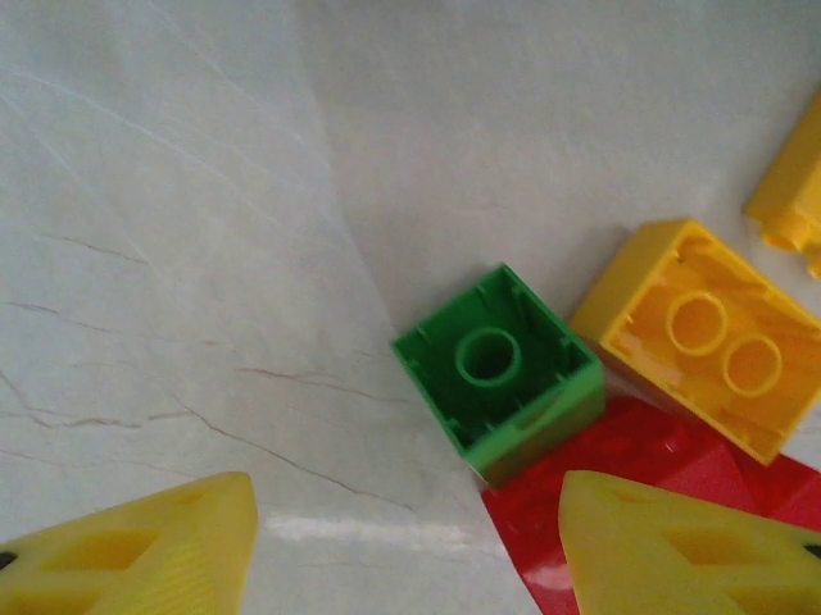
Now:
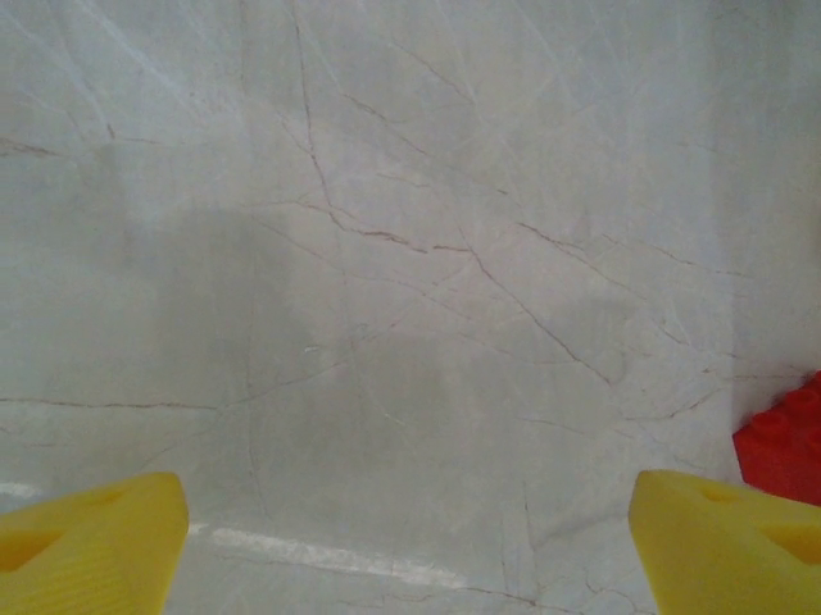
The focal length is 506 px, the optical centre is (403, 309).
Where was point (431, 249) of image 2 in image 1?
[145, 421]
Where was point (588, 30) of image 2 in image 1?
[265, 132]
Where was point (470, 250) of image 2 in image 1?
[189, 412]
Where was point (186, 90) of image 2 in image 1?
out of view
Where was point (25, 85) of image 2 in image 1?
out of view
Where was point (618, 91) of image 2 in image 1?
[328, 184]
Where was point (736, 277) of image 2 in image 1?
hidden
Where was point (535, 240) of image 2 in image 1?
[265, 381]
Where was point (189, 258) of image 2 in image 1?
out of view
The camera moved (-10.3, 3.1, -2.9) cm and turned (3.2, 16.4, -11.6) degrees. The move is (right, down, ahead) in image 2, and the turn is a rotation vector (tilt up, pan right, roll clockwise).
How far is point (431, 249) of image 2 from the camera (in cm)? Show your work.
Same point in image 1: (145, 421)
Lens distortion: small
With the camera's turn undone = (145, 421) rotated by (-3.2, -16.4, 11.6) degrees = (-108, 396)
Disparity in x = -108 - 431 = -539 px
Pixels from centre = -108 - 403 = -511 px
Depth = (focal length × move right - pixels from centre × move ahead) / disparity = (506 × (-10.3) - (-511) × (-2.9)) / (-539) = (-5211.8 - 1481.9) / (-539) = -6693.7 / (-539) = 12.4 cm
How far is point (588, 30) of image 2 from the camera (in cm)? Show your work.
Same point in image 1: (265, 132)
Lens distortion: small
With the camera's turn undone = (265, 132) rotated by (-3.2, -16.4, 11.6) degrees = (139, 102)
Disparity in x = 139 - 588 = -449 px
Pixels from centre = 139 - 403 = -264 px
Depth = (focal length × move right - pixels from centre × move ahead) / disparity = (506 × (-10.3) - (-264) × (-2.9)) / (-449) = (-5211.8 - 765.6) / (-449) = -5977.4 / (-449) = 13.3 cm
